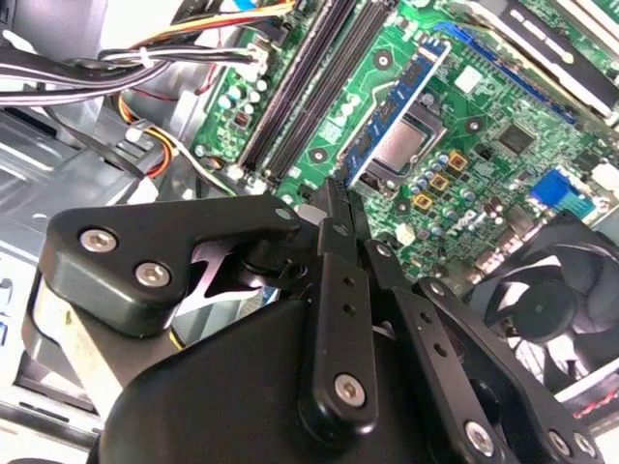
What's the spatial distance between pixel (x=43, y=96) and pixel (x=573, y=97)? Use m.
0.252
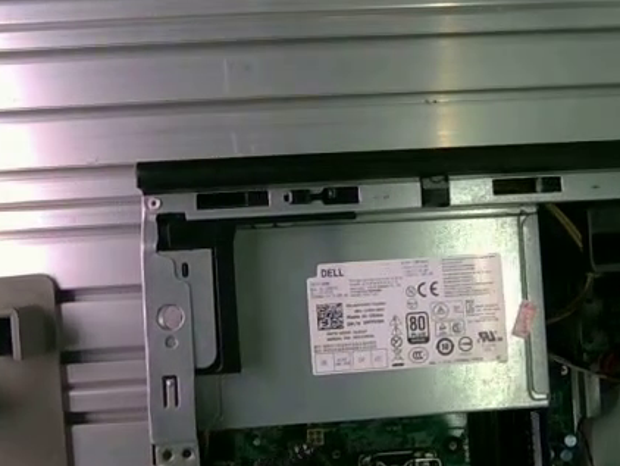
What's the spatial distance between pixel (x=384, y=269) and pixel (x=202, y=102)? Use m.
0.208
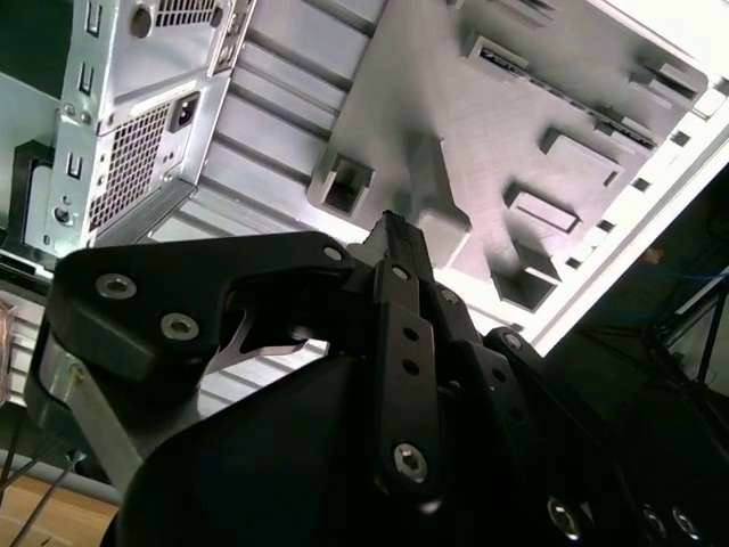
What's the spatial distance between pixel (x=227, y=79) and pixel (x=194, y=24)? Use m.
0.103
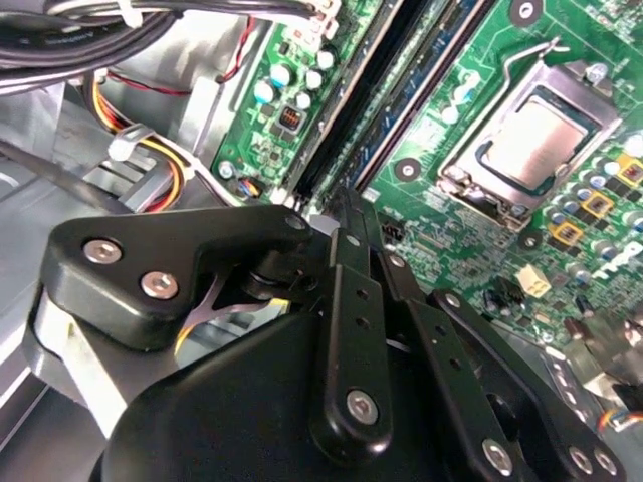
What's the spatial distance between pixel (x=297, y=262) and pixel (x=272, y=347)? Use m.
0.040
